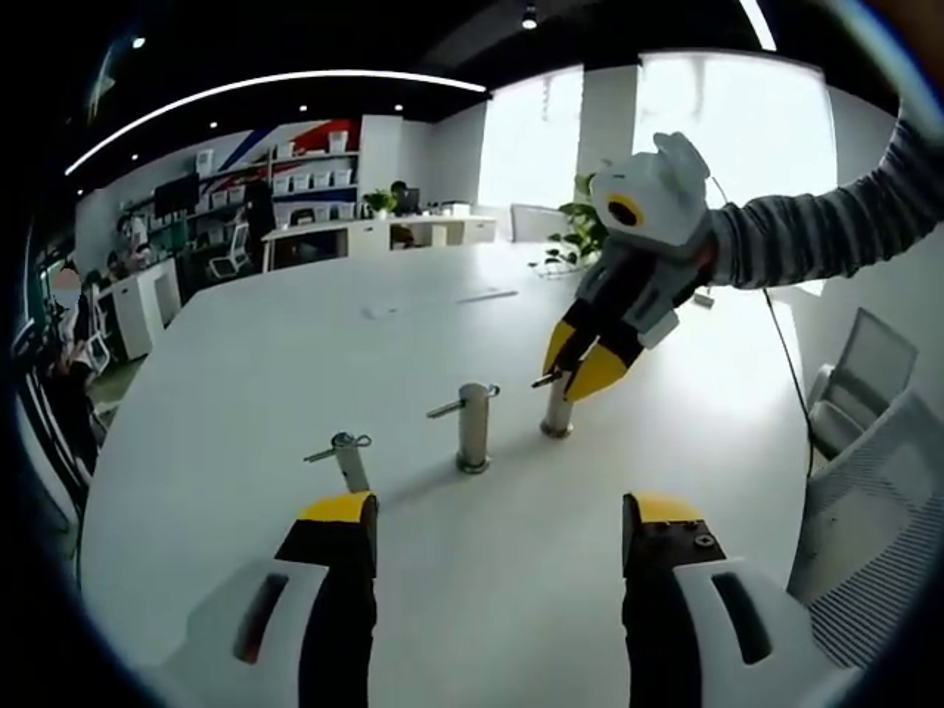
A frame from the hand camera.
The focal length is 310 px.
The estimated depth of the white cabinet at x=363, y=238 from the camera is 250.0 centimeters.
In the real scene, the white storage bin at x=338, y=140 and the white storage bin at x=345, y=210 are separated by 127.5 centimeters, point to point.
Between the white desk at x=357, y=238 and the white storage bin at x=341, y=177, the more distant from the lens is the white storage bin.
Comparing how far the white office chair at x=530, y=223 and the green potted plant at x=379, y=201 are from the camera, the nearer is the white office chair.
